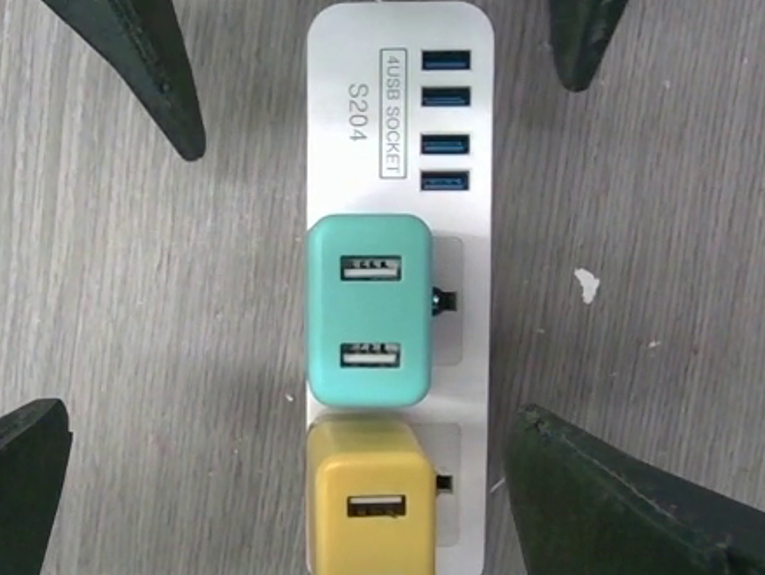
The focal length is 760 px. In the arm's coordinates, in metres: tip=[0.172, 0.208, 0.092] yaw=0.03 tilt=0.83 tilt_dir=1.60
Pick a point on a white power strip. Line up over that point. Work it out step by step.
White power strip: pixel (399, 53)
Where the gripper would land: (284, 374)
Offset right in the picture ~ 0.030 m
Offset up in the picture ~ 0.086 m
Picture right, in the arm's axes = (cos(yaw), sin(yaw)) = (cos(0.03), sin(0.03)) = (1.000, 0.030)
Picture up, in the arm's axes = (-sin(yaw), cos(yaw)) = (-0.030, 1.000)
Move = offset right * picture right + offset up * picture up = 0.030 * (1.000, 0.030) + 0.086 * (-0.030, 1.000) = (0.027, 0.087) m
Target = tip + move = (0.172, 0.208) + (0.027, 0.087) = (0.199, 0.295) m
Length of the move = sqrt(0.027**2 + 0.087**2) = 0.091 m
Lined up before moving (within 0.02 m)? 0.091 >= 0.02, so no
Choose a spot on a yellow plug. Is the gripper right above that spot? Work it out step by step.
Yellow plug: pixel (372, 478)
Where the gripper would land: (284, 374)
Offset right in the picture ~ 0.020 m
Offset up in the picture ~ -0.014 m
Picture right, in the arm's axes = (cos(yaw), sin(yaw)) = (cos(0.03), sin(0.03)) = (1.000, 0.030)
Picture up, in the arm's axes = (-sin(yaw), cos(yaw)) = (-0.030, 1.000)
Move = offset right * picture right + offset up * picture up = 0.020 * (1.000, 0.030) + (-0.014) * (-0.030, 1.000) = (0.020, -0.013) m
Target = tip + move = (0.172, 0.208) + (0.020, -0.013) = (0.192, 0.195) m
Length of the move = sqrt(0.020**2 + (-0.013)**2) = 0.024 m
Lined up (within 0.02 m)? 0.024 >= 0.02, so no
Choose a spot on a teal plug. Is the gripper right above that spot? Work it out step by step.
Teal plug: pixel (367, 249)
Where the gripper would land: (284, 374)
Offset right in the picture ~ 0.018 m
Offset up in the picture ~ 0.033 m
Picture right, in the arm's axes = (cos(yaw), sin(yaw)) = (cos(0.03), sin(0.03)) = (1.000, 0.030)
Picture up, in the arm's axes = (-sin(yaw), cos(yaw)) = (-0.030, 1.000)
Move = offset right * picture right + offset up * picture up = 0.018 * (1.000, 0.030) + 0.033 * (-0.030, 1.000) = (0.017, 0.034) m
Target = tip + move = (0.172, 0.208) + (0.017, 0.034) = (0.189, 0.242) m
Length of the move = sqrt(0.017**2 + 0.034**2) = 0.038 m
Lined up (within 0.02 m)? 0.038 >= 0.02, so no
